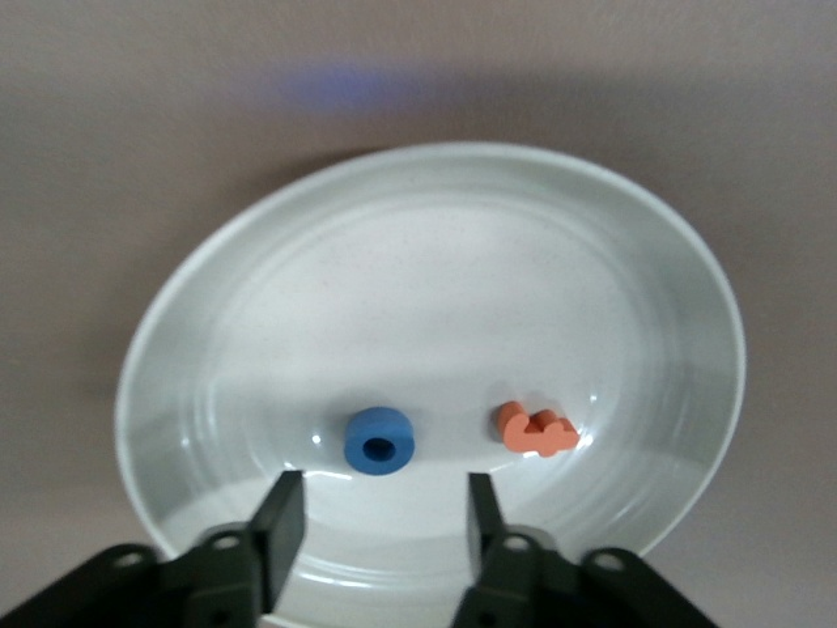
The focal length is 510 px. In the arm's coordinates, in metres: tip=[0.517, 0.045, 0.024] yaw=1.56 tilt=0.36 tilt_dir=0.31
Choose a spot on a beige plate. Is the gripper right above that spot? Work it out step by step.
Beige plate: at (432, 262)
Where the gripper would land: (384, 464)
Offset right in the image ≈ 0.018 m
Offset up in the image ≈ 0.072 m
Image right, in the arm's axes = (cos(yaw), sin(yaw)) = (cos(1.56), sin(1.56)) = (0.011, 1.000)
Image up, in the arm's axes = (-sin(yaw), cos(yaw)) = (-1.000, 0.011)
Move = offset right · image right + offset up · image up = 0.018 · (0.011, 1.000) + 0.072 · (-1.000, 0.011) = (-0.072, 0.019) m
Target = tip + move = (0.517, 0.045) + (-0.072, 0.019) = (0.445, 0.064) m
Distance to move = √((-0.072)² + 0.019²) = 0.074 m
Lined up (within 0.02 m)? 0.074 ≥ 0.02, so no
